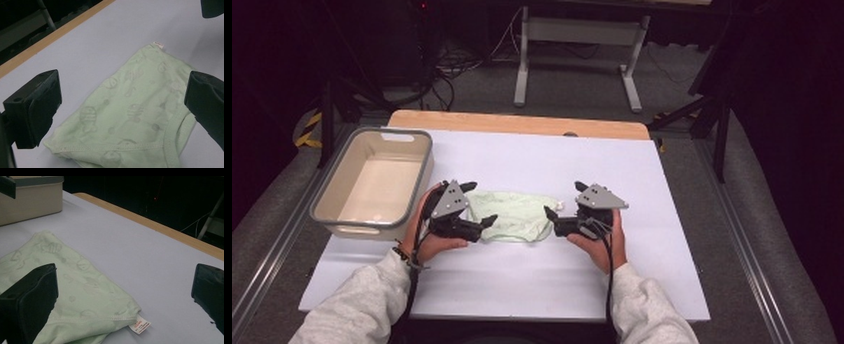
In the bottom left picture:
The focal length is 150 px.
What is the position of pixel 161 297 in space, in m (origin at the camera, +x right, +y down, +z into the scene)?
(0.071, 0.054, 0.219)

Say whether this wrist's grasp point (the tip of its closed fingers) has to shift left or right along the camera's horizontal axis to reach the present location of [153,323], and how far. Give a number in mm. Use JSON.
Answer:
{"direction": "right", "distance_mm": 42}

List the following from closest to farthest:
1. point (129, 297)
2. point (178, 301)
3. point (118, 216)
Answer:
1. point (129, 297)
2. point (178, 301)
3. point (118, 216)

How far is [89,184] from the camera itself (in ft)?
4.322

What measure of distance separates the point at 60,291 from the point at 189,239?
0.360 meters

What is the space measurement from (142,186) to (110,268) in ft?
5.388

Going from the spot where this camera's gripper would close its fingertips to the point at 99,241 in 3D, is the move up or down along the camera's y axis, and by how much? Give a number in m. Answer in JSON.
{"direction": "up", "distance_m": 0.045}

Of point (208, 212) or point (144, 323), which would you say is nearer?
point (144, 323)

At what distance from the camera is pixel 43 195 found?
13.46 inches

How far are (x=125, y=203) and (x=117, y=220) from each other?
1336 millimetres

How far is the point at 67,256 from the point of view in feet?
0.783

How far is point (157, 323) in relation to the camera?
185 mm

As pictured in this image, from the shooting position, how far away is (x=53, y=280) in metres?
0.084

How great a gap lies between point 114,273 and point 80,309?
87 millimetres

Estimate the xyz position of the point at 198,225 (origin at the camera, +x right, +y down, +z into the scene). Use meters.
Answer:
(0.881, -0.346, 1.544)

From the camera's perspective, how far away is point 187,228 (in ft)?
5.332

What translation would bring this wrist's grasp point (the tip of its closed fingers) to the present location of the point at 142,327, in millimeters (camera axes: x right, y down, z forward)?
(26, 70, 59)

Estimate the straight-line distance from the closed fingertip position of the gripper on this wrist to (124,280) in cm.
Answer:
12.7

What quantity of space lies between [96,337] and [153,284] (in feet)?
0.394

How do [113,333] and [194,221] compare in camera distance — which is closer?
[113,333]

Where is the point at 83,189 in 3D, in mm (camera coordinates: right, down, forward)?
(-245, -608, 1310)

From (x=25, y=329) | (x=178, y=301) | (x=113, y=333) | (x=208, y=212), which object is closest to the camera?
(x=25, y=329)

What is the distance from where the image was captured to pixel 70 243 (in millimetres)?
297

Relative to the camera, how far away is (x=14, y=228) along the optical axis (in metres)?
0.316

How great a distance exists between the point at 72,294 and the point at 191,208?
166.6 cm

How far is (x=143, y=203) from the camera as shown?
1.811 metres

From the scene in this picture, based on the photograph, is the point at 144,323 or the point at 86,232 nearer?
the point at 144,323
